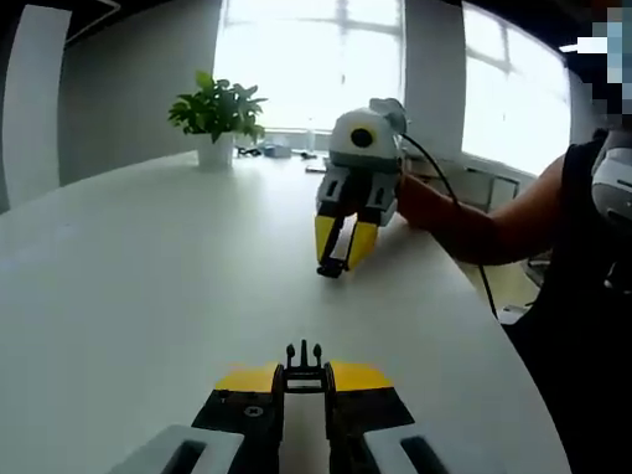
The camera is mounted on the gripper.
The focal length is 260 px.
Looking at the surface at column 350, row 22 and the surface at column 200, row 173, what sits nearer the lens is the surface at column 200, row 173.
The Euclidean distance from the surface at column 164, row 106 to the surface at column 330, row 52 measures 1.67 m.
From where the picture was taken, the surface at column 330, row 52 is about 1.98 m away.
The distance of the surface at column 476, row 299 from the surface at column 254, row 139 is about 0.94 m.
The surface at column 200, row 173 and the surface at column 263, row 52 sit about 1.96 m from each other.
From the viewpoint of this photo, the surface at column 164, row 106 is 2.03 m away.
